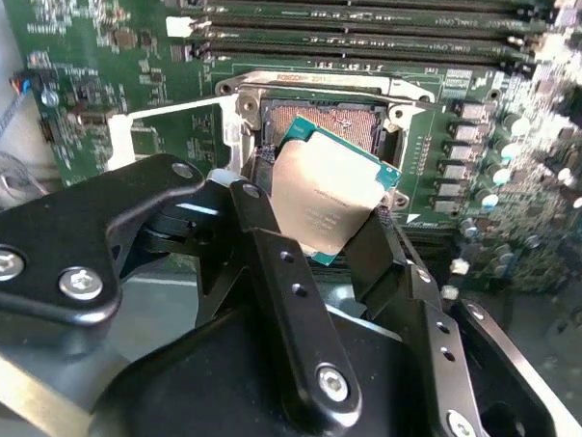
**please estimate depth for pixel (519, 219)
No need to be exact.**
Depth: 21 centimetres.

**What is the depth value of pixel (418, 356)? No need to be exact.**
The depth is 8 centimetres.

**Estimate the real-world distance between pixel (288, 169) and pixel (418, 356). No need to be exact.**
Looks like 8 centimetres.

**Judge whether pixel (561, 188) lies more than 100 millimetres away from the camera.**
Yes.

